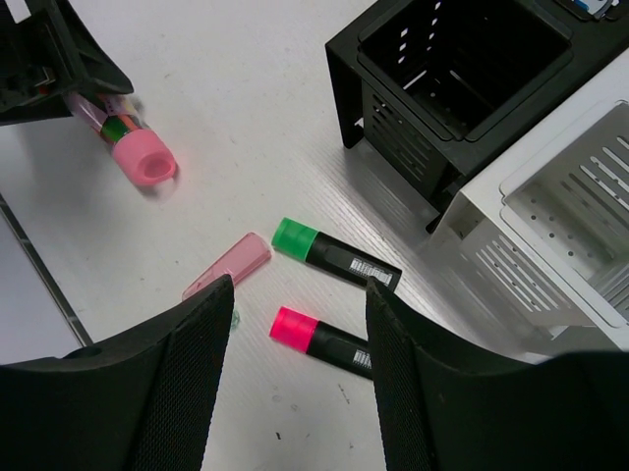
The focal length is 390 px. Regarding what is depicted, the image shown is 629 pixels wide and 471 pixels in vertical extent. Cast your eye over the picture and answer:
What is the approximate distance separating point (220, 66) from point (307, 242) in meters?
0.202

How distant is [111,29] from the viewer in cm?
40.0

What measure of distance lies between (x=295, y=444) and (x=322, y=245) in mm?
155

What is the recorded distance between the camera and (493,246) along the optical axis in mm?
222

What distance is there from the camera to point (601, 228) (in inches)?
9.93

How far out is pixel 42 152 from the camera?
38.3cm

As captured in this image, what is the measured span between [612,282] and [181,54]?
0.405 m

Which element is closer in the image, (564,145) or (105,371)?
(105,371)

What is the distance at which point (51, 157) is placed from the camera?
380 millimetres

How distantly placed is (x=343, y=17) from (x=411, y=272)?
248 mm

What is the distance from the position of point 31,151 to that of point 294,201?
28.0 cm

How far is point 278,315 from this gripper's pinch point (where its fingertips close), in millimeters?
158

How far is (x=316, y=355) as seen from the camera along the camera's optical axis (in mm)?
292

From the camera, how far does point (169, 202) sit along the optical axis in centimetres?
35.0

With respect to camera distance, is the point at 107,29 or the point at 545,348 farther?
the point at 107,29

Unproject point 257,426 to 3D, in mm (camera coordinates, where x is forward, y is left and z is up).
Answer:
(300, 45, -145)

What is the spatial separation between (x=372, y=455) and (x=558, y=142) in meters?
0.241

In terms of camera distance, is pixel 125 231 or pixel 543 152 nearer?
pixel 543 152

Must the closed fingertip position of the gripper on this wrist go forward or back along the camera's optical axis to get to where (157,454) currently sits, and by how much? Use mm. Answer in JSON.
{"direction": "back", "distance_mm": 70}

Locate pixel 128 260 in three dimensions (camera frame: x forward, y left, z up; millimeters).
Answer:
(345, 168, -17)

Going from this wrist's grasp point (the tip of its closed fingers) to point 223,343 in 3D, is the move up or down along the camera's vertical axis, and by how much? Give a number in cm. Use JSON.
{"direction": "down", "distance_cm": 1.9}

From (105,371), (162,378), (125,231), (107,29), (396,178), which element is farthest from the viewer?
(107,29)

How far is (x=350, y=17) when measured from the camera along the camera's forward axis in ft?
1.179

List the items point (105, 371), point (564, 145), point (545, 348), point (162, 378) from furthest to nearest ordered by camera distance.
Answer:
point (545, 348), point (564, 145), point (162, 378), point (105, 371)

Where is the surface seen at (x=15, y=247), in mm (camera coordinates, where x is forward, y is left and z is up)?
(363, 286, -6)

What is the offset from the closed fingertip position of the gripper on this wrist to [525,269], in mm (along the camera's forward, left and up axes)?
(57, -120, 1)

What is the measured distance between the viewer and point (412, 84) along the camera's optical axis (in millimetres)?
291
